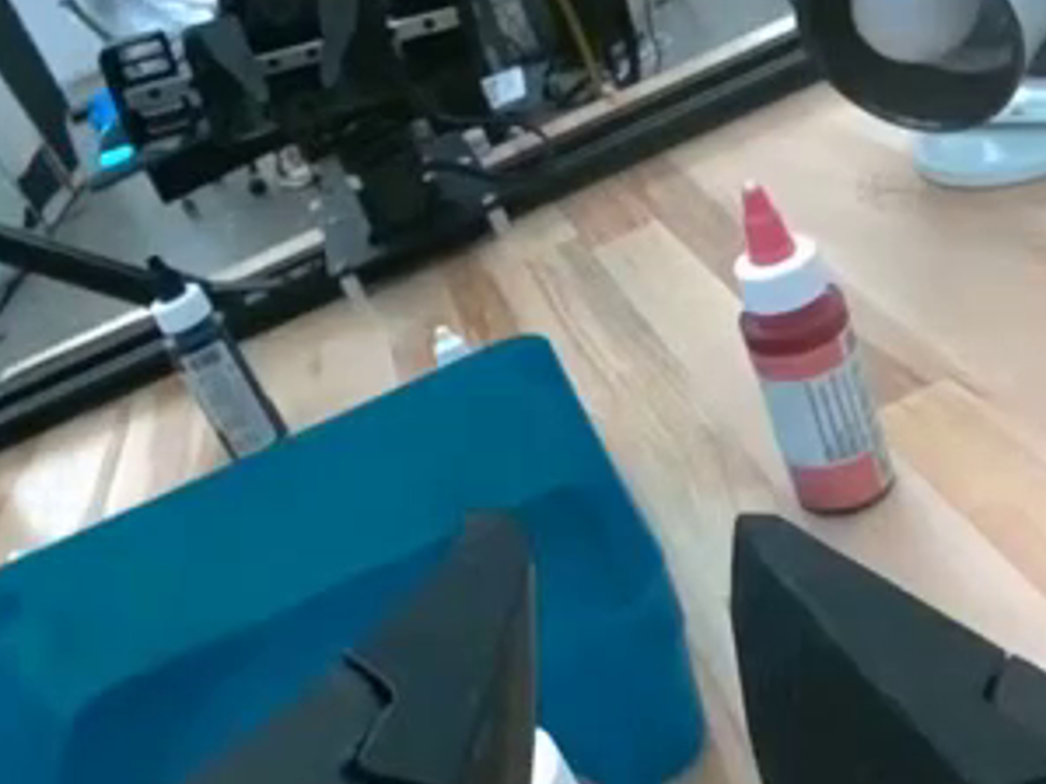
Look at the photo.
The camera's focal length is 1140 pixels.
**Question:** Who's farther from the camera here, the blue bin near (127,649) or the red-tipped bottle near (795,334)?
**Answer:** blue bin

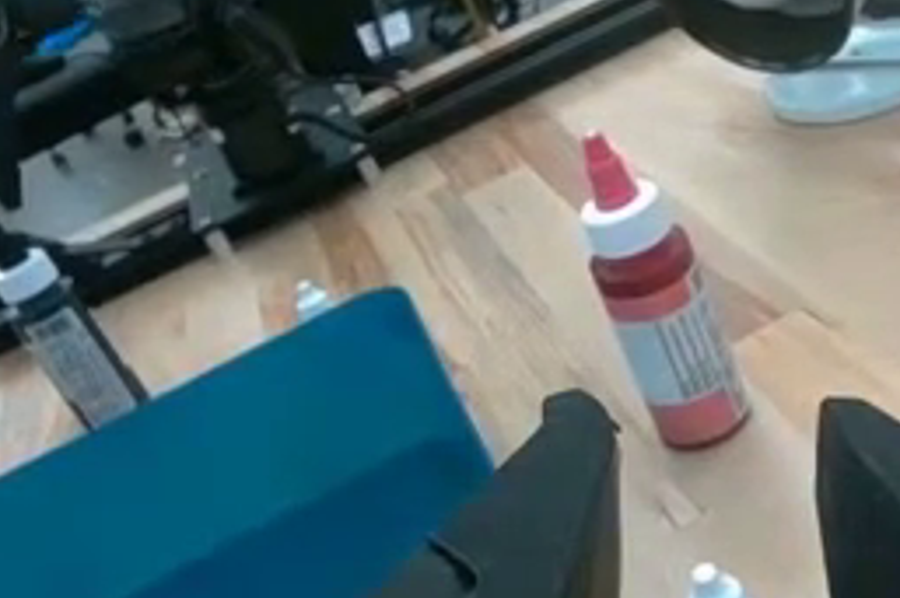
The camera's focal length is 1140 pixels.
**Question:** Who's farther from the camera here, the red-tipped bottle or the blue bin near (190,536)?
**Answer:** blue bin

